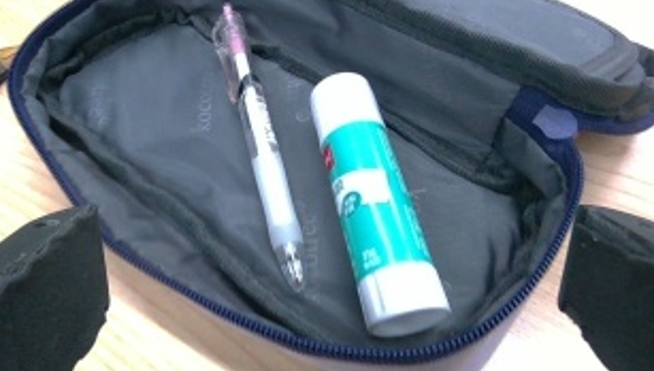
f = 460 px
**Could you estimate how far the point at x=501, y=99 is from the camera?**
About 0.164 meters.

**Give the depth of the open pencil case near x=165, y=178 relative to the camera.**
That's 0.179 meters.

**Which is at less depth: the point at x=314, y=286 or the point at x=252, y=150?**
Pretty sure it's the point at x=314, y=286.

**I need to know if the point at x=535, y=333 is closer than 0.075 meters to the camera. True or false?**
False.

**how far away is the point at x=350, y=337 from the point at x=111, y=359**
Looks like 0.085 meters.

